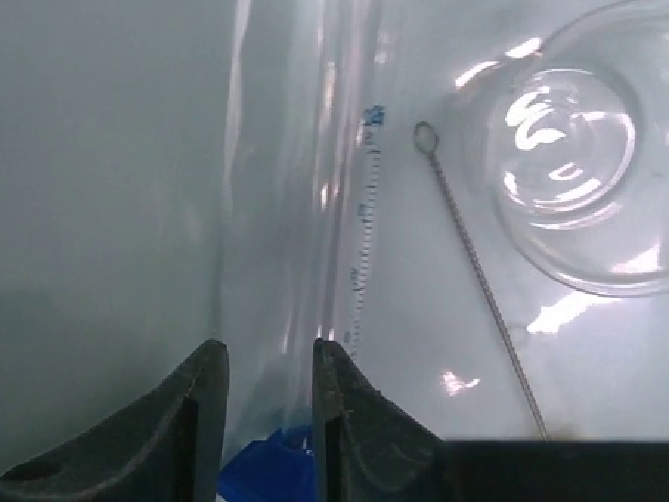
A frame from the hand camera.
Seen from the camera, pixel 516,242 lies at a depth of 202 millimeters.
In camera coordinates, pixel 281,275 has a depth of 207 millimeters.
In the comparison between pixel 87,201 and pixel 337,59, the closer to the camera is pixel 87,201.
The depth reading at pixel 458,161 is 199 millimeters.
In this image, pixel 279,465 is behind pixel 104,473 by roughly 122 millimeters.
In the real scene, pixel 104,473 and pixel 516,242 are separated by 158 millimeters, point to point.
